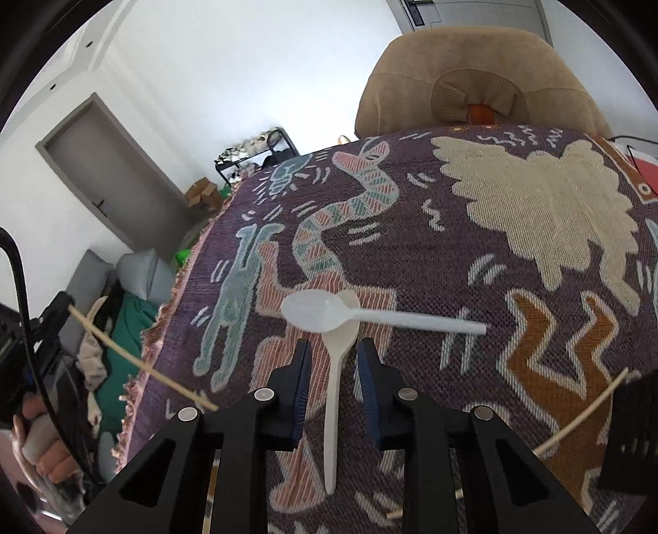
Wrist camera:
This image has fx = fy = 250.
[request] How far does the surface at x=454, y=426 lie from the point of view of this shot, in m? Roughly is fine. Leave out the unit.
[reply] 0.06
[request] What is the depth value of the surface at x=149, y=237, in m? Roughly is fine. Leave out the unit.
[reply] 2.00
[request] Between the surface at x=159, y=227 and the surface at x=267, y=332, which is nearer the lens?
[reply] surface at x=267, y=332
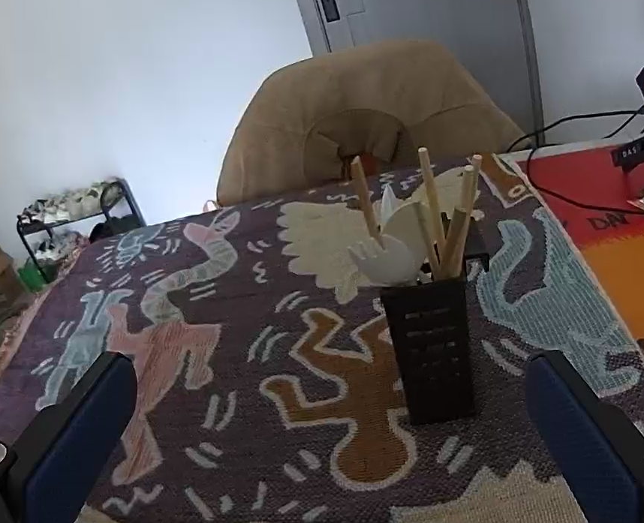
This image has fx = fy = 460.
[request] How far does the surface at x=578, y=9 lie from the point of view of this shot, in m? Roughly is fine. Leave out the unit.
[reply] 1.08
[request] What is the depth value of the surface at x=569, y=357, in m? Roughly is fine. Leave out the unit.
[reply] 0.30
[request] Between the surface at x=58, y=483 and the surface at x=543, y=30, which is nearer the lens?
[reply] surface at x=58, y=483
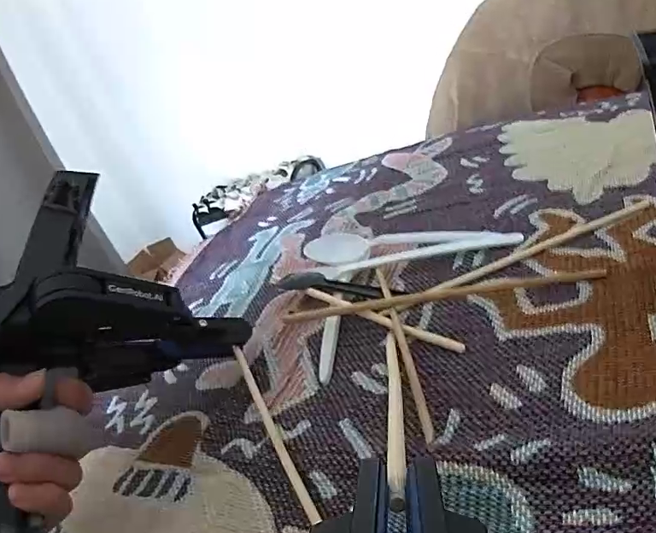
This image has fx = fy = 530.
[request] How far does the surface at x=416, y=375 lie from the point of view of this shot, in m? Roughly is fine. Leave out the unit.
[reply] 0.26
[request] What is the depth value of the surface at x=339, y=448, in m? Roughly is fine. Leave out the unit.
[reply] 0.23
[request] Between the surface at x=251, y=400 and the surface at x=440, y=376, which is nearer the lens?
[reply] surface at x=440, y=376
